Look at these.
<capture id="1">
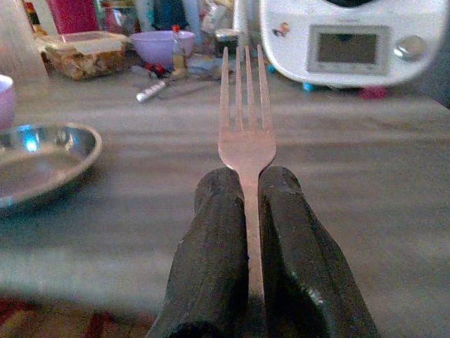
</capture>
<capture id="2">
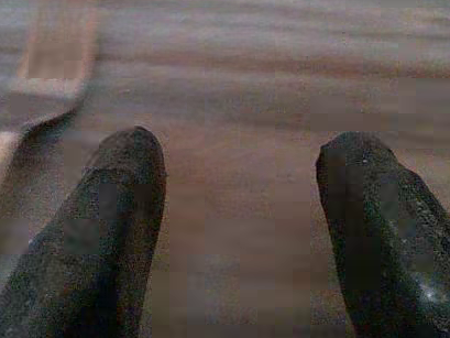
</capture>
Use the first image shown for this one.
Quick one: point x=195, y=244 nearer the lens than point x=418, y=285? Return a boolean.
True

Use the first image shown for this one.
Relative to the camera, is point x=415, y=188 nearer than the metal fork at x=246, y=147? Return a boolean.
False

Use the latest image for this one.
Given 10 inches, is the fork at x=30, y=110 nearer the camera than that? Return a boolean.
True

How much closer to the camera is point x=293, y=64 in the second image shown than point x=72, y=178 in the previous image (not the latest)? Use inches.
2.8 inches.

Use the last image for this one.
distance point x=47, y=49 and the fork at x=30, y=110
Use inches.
~1.1 inches.

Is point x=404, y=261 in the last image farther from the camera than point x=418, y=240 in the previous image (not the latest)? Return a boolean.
False

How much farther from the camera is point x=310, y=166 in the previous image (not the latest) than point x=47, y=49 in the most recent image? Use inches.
5.0 inches.

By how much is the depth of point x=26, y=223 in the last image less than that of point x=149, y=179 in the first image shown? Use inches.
6.1 inches.

